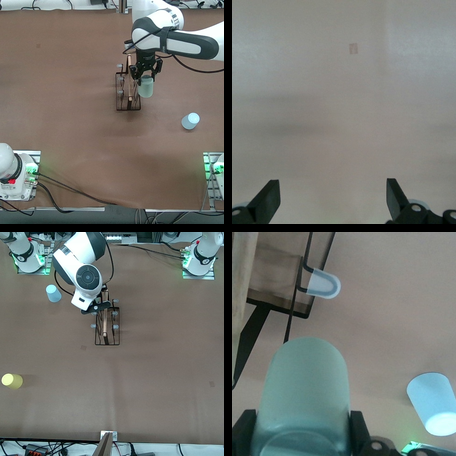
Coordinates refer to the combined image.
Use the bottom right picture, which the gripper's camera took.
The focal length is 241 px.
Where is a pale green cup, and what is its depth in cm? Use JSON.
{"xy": [301, 402], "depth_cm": 12.9}
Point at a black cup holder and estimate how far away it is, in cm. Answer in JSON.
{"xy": [254, 325], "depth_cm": 29.8}
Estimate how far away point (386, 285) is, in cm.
33.5
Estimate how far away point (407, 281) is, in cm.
33.1
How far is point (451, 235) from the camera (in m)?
0.296
